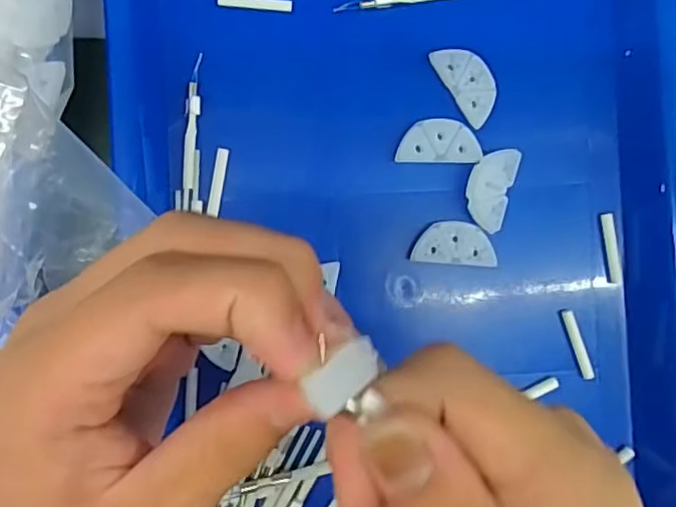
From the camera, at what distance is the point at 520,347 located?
298mm

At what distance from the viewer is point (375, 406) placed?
140 millimetres

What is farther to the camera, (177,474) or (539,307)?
(539,307)

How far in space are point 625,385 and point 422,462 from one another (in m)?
0.20

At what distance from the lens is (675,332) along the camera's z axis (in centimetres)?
28.0

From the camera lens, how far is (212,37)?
273mm

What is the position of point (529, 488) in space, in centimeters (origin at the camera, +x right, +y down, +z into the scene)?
(4.3, 5.3, 14.1)

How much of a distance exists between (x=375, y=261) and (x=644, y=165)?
0.428 ft

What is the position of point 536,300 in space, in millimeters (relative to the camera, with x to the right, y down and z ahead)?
(94, 22, 297)

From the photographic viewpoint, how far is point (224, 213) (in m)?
0.28

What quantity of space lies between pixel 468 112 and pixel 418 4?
0.06 m

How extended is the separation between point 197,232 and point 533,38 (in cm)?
21.1

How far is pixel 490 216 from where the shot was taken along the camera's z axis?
28.4cm

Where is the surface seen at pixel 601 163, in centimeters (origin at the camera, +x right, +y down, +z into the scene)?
(12.6, -4.3, 29.6)

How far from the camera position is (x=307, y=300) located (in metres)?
0.14

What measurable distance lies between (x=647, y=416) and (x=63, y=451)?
0.26 m

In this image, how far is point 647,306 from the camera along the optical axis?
0.29m

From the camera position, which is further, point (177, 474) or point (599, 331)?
point (599, 331)

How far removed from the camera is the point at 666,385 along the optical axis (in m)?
0.29

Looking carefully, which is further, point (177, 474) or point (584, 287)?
point (584, 287)

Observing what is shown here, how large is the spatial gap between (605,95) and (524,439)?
21.0 centimetres
